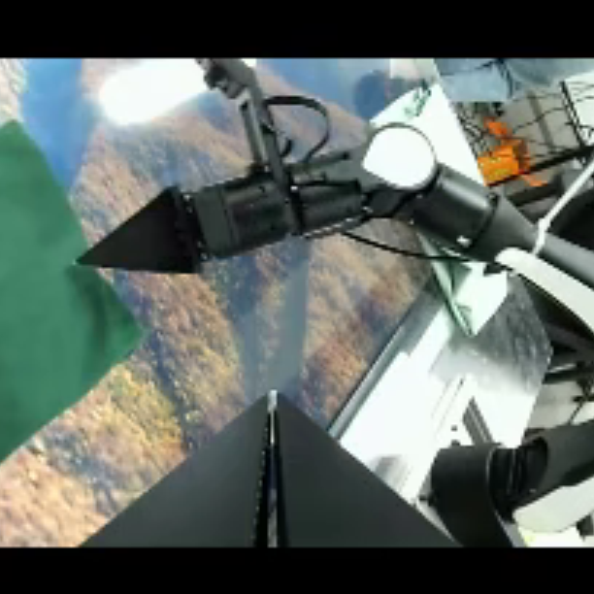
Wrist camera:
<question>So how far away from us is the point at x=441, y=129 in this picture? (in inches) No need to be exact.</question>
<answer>It's about 40 in away.</answer>
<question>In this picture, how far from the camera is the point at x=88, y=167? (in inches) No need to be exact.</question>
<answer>It's about 21 in away.</answer>
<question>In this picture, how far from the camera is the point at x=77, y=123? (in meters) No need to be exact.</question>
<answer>About 0.54 m.</answer>
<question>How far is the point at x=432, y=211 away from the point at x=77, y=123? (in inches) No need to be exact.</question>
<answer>About 11 in.</answer>
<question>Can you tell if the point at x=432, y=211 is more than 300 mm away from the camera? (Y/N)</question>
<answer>Y</answer>
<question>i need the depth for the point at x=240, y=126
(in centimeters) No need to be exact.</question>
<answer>Approximately 70 cm.</answer>
